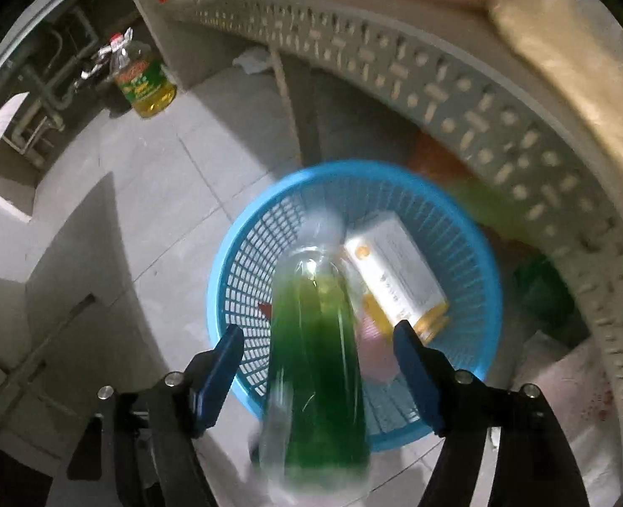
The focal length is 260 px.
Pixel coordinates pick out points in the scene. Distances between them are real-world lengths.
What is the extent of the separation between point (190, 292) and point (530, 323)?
0.65 m

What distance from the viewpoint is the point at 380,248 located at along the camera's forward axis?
0.767 ft

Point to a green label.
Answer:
[315, 355]

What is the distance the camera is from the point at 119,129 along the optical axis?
0.70m

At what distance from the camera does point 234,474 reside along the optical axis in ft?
1.07

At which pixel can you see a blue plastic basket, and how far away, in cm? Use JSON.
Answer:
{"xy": [244, 254], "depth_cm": 23.4}

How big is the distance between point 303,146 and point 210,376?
38.8 cm

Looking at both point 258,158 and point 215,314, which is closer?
point 215,314

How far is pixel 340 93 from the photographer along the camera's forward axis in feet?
1.87

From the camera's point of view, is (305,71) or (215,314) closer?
(215,314)

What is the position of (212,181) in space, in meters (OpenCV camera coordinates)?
(-0.217, -0.159, 0.523)

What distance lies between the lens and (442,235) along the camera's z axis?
22.5 centimetres

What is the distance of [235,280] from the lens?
22.5 centimetres

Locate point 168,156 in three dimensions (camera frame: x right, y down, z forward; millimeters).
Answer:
(-384, -263, 580)

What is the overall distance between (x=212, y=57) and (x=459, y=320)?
976 mm

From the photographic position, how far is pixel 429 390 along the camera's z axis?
0.07m

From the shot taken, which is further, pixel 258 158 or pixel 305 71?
pixel 258 158

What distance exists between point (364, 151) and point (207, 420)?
525 mm

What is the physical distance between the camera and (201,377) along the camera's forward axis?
74 millimetres
